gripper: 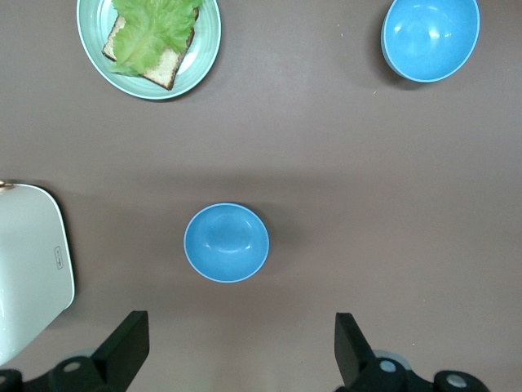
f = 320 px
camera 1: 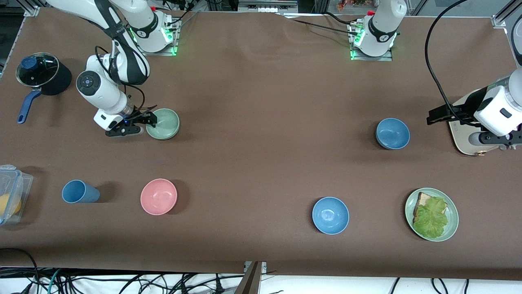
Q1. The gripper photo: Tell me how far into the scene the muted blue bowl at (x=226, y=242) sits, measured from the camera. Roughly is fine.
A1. 539 millimeters

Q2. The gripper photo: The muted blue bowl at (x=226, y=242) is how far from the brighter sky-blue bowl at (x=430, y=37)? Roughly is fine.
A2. 448 millimeters

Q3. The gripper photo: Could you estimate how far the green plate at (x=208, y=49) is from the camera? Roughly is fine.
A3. 459 millimeters

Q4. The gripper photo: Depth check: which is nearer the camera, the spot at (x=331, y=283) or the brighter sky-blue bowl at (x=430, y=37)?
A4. the brighter sky-blue bowl at (x=430, y=37)

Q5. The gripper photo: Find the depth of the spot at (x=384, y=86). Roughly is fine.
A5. 489 millimeters

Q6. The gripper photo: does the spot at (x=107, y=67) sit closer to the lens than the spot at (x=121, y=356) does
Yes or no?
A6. no

